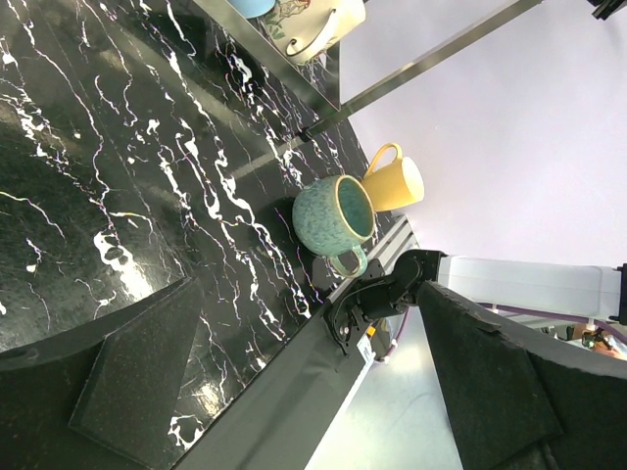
Point (147, 258) and point (422, 357): which one is nearer to the camera? point (147, 258)
checking depth order, point (578, 228) or point (67, 300) nearer the camera? point (67, 300)
Could you tell me how far apart point (265, 299) and point (540, 88) really are in inches? 23.3 inches
